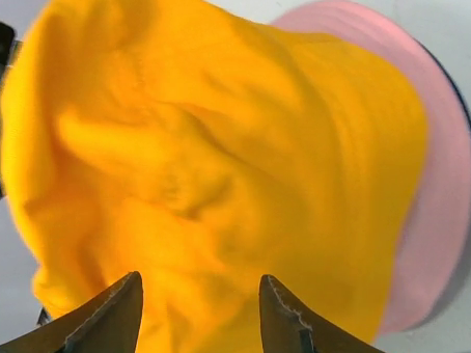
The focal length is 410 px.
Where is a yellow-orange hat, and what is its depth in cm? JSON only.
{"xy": [194, 146], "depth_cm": 15.4}
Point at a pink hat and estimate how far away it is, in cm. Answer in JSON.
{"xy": [432, 240], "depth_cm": 21.9}
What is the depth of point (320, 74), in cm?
17.8
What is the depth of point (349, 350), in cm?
8.0
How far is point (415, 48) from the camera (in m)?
0.219
